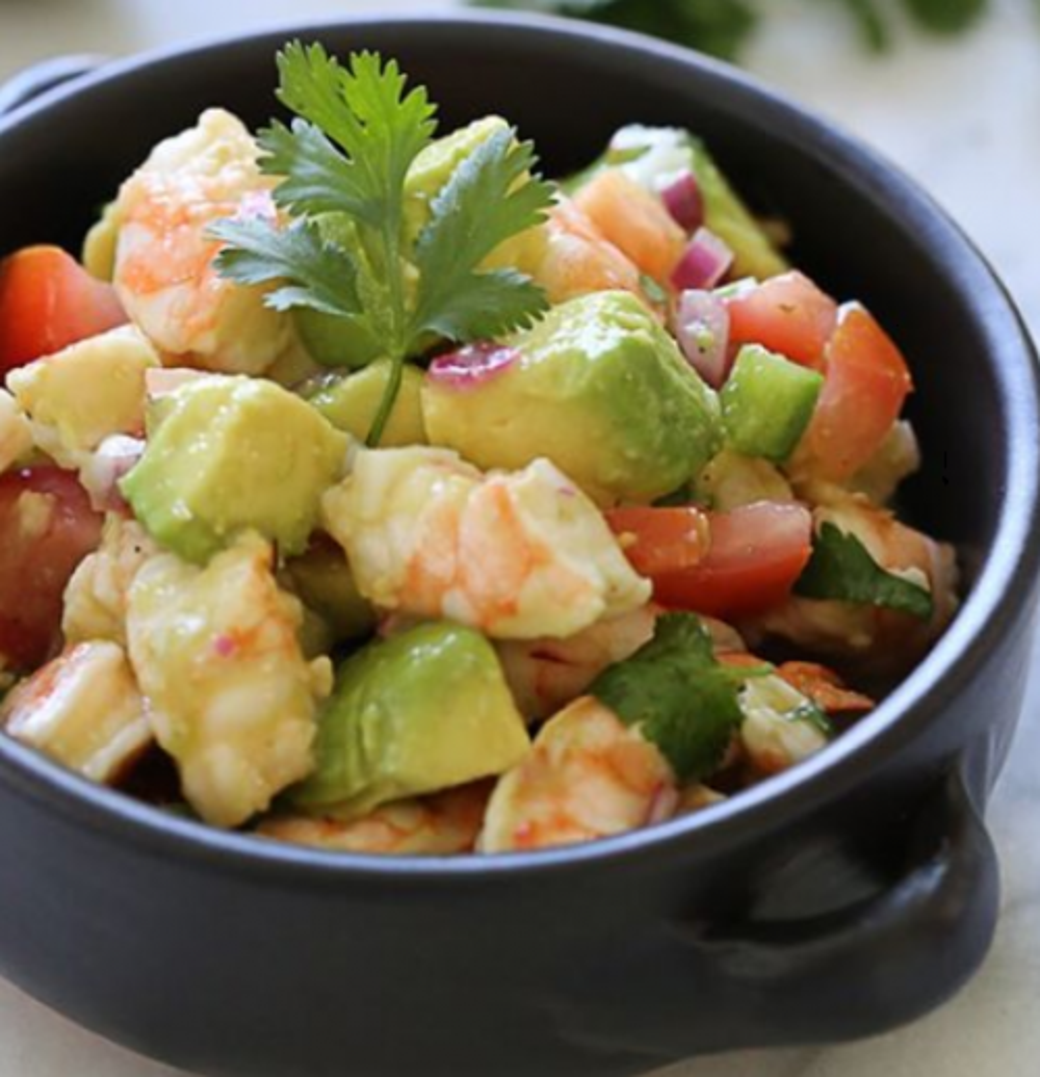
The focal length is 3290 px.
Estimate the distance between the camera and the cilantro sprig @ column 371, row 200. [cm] ~38.7 centimetres
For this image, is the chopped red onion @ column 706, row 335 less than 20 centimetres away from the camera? nope
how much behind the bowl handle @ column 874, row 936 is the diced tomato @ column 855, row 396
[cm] ~7.5 centimetres
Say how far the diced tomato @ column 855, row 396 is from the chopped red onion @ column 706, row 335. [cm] ~2.1 centimetres
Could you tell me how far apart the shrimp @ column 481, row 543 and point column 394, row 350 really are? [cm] ~3.2 centimetres
